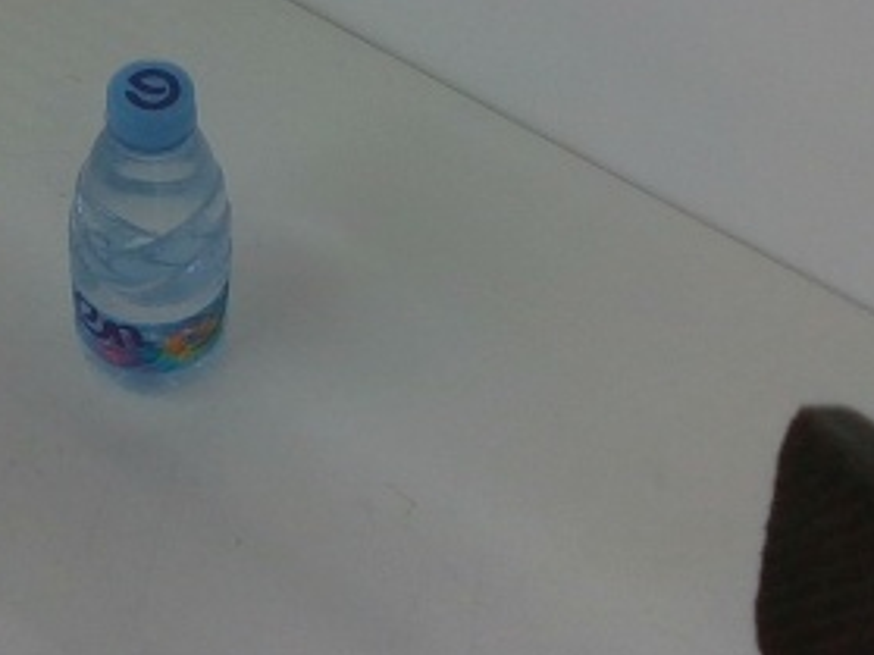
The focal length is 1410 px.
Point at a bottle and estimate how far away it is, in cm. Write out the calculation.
Location: (148, 214)
Edges: (73, 219), (230, 219)
Size in the image = 230 - 73 = 157 px
True size ≈ 5.9 cm
Depth = focal length × true size / size in the image = 1410 × 5.9 / 157 = 53.0 cm
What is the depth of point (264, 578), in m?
0.556
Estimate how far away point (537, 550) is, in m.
0.574
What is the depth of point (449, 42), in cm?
72.4
